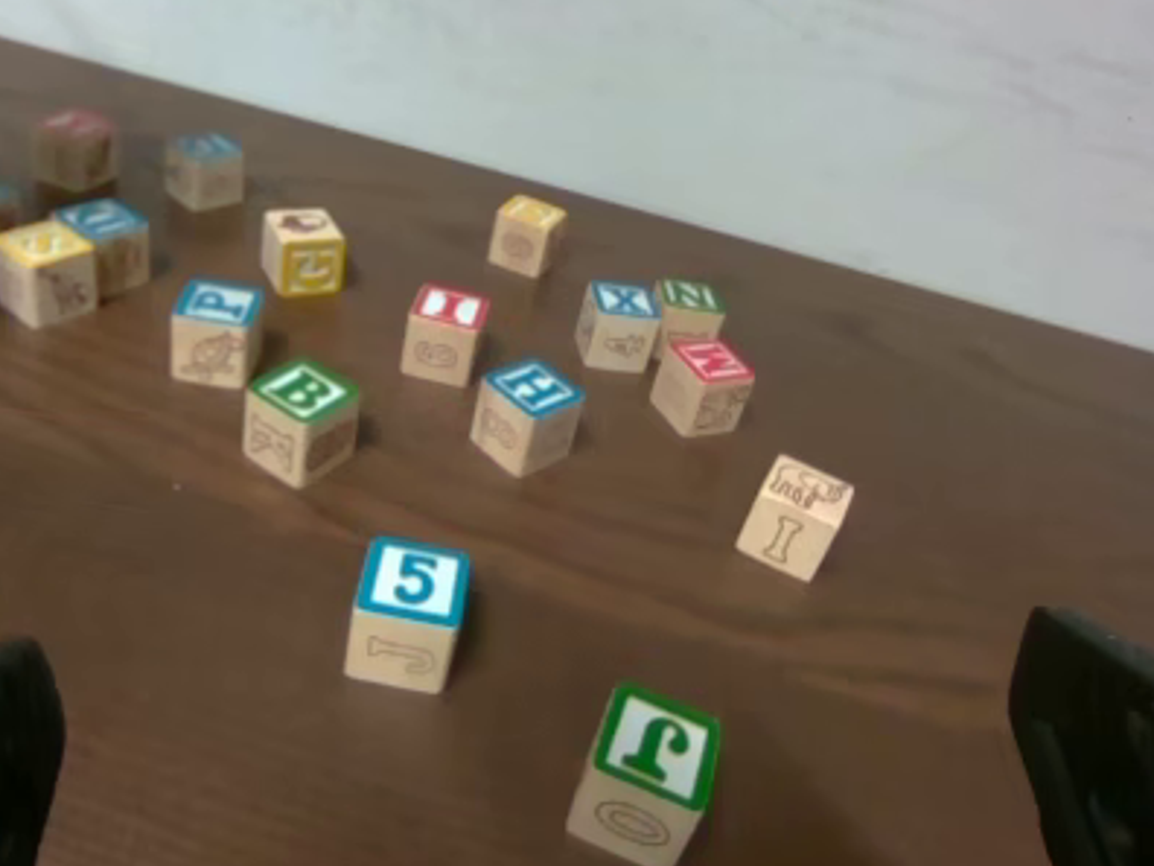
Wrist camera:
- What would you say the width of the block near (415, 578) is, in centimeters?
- Roughly 3.0 cm.
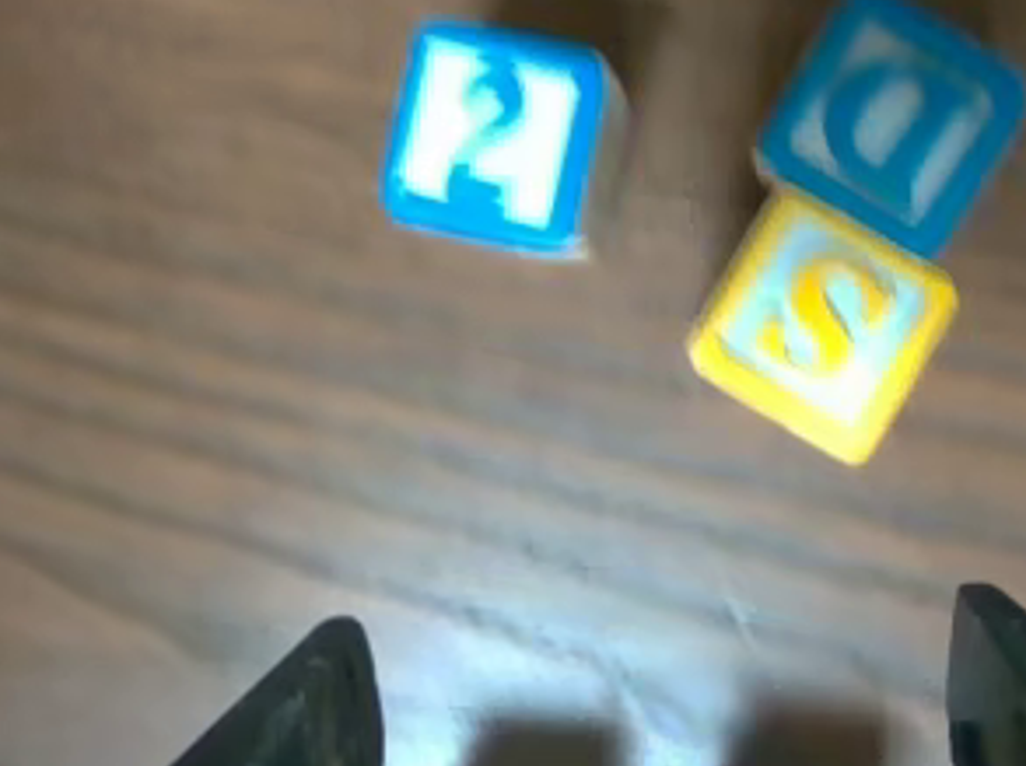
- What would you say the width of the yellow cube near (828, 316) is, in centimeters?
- Roughly 3.1 cm.
